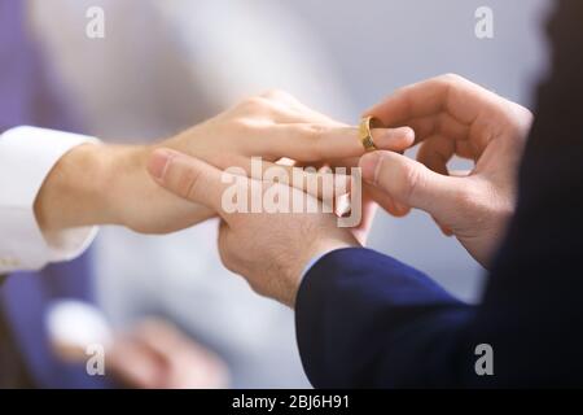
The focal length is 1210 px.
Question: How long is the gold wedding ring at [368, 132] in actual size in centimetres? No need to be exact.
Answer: about 2 cm

